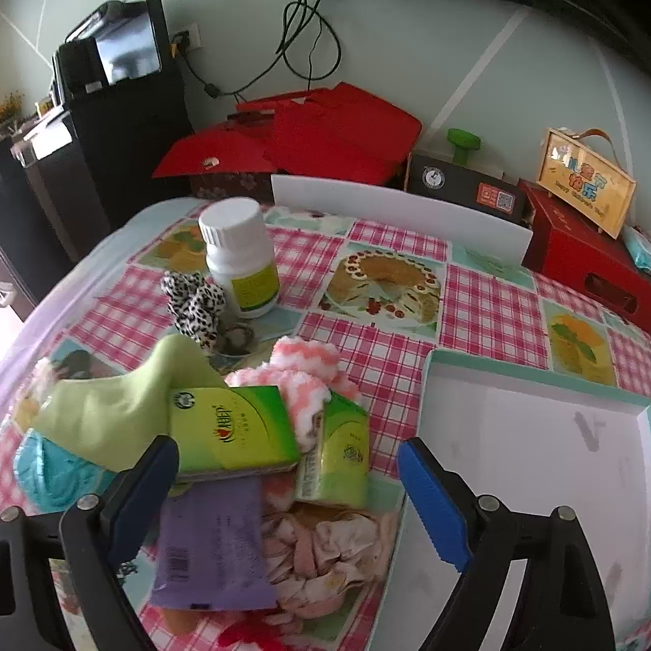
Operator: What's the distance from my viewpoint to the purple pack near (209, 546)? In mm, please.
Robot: ~129 mm
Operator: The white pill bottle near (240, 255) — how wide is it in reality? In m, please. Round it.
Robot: ~0.06 m
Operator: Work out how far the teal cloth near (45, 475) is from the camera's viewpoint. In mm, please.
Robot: ~112 mm
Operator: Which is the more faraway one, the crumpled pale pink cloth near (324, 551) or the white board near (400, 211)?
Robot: The white board
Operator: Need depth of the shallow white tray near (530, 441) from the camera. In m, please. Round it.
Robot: ~0.17 m
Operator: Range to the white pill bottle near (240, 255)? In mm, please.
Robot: ~226 mm
